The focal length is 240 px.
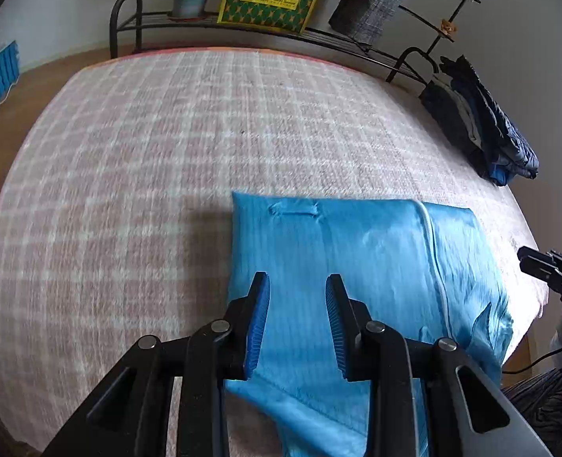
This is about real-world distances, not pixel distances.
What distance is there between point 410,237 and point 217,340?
20.0 cm

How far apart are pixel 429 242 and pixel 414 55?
4.655ft

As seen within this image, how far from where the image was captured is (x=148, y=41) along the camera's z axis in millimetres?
821

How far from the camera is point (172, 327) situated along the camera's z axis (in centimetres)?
16.4

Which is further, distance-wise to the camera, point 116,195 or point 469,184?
point 469,184

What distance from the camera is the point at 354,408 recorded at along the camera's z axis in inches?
5.29

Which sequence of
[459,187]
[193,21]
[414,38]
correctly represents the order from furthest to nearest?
[414,38] → [193,21] → [459,187]

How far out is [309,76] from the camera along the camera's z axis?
14.89 inches

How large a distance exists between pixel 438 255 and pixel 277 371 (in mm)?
187

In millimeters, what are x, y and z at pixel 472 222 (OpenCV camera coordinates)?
(253, -6, 250)

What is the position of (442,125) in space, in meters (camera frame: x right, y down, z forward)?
(0.398, -0.252, 0.464)

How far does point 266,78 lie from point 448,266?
0.372 metres

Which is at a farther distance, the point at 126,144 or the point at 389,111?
the point at 389,111

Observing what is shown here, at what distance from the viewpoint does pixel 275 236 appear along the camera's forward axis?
18.5 centimetres

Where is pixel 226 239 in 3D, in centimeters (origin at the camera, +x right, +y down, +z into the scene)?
(-4.7, 0.9, 20.6)

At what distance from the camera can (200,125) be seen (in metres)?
0.260

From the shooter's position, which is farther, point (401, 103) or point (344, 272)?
point (401, 103)

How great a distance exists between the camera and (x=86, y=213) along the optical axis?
0.605 feet

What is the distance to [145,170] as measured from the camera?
0.719ft

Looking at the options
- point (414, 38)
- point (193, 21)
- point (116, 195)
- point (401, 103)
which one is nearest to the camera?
point (116, 195)

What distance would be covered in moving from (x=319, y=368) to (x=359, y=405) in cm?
4.5

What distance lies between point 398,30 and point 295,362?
1651 mm

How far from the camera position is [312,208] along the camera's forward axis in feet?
0.653
